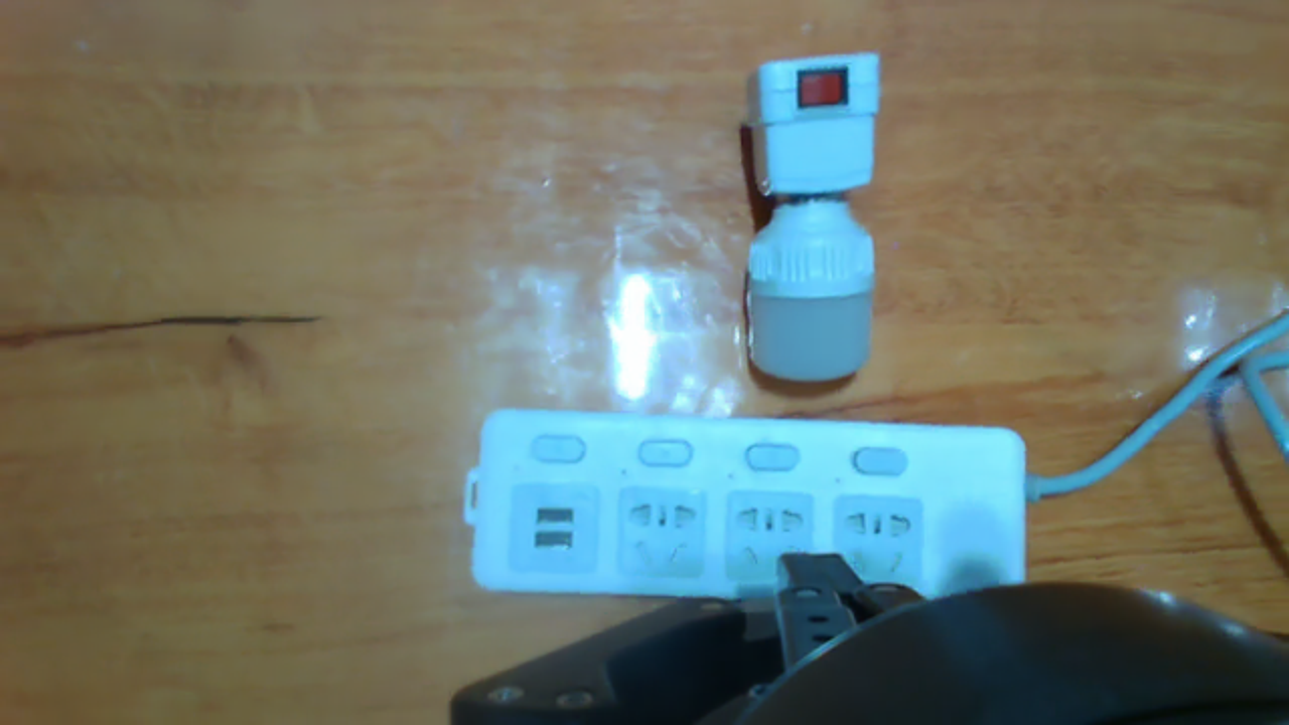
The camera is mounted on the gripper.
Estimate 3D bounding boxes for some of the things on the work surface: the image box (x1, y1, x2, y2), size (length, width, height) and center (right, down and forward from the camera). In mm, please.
white plug-in lamp socket: [747, 54, 880, 381]; [110, 46, 79]; [63, -48, 357] mm

